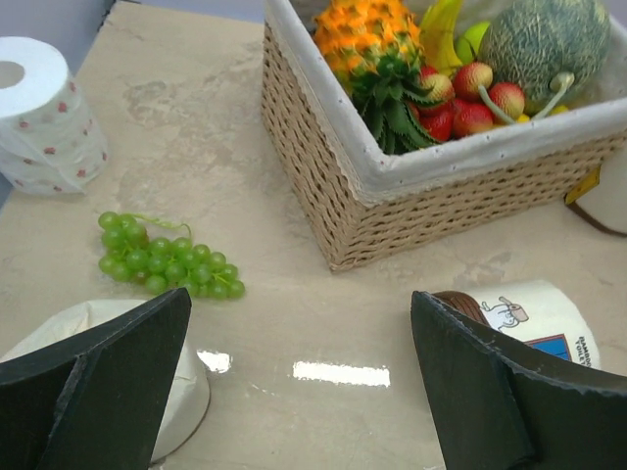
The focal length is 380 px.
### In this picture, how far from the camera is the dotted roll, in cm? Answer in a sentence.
The depth of the dotted roll is 33.8 centimeters.

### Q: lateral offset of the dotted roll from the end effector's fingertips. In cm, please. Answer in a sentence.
The TCP must translate sideways to align with the dotted roll, by 23.7 centimeters left.

